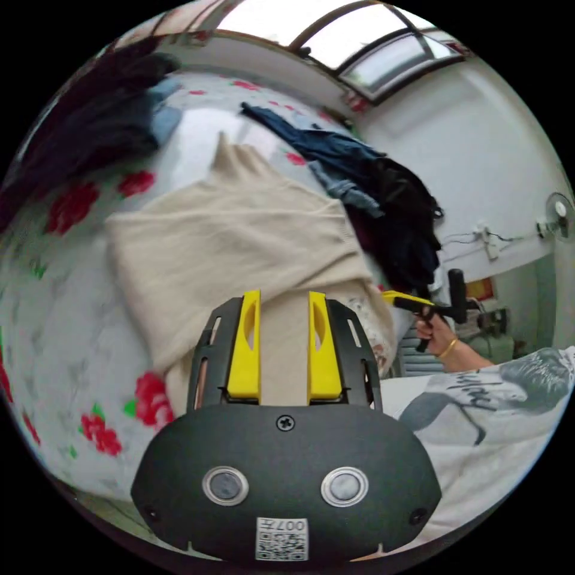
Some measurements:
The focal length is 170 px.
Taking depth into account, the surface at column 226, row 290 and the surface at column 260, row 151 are 0.450 m apart.
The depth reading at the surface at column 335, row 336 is 0.086 m.
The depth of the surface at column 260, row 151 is 0.400 m.
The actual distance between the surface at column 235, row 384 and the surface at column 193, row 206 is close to 0.323 m.
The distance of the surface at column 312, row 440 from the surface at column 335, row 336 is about 0.054 m.
